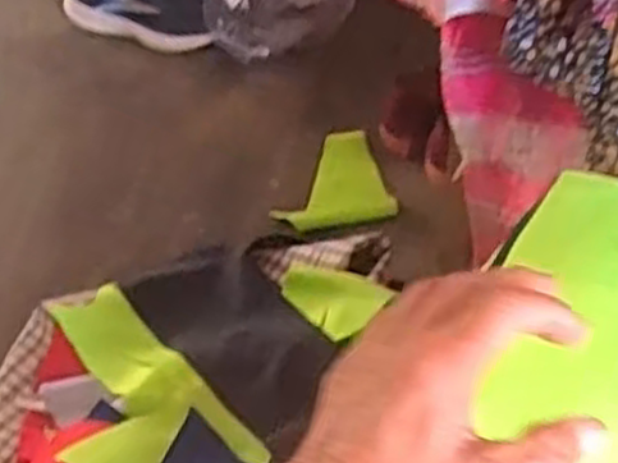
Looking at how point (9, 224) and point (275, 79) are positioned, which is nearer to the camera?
point (9, 224)

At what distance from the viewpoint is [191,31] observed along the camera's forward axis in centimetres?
139.2

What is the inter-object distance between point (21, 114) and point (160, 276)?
0.414 metres

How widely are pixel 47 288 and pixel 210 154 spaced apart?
0.913 feet

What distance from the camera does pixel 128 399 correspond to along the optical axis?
934 mm

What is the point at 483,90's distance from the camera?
0.910 metres

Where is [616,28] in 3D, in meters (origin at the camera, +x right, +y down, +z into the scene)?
(0.219, -0.145, 0.721)

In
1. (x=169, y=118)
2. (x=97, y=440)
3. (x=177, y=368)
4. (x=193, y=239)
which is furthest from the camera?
(x=169, y=118)

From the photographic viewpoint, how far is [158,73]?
1399 mm

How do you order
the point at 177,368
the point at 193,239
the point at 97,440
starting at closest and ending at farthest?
the point at 97,440, the point at 177,368, the point at 193,239

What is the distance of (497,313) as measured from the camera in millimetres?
363

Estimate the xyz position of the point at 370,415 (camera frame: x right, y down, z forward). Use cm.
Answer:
(2.1, 6.4, 34.9)

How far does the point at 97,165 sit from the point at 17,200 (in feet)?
0.362

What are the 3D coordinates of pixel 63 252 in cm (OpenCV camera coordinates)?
(-29.0, 2.5, 117.5)

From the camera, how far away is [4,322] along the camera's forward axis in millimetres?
1107

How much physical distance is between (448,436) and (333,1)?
3.730ft

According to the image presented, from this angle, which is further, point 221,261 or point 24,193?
point 24,193

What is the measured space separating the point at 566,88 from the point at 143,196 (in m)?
0.628

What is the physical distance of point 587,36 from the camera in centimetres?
73.0

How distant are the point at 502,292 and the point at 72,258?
870 mm

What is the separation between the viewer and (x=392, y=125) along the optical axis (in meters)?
1.274

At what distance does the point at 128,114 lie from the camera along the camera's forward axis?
4.389 ft
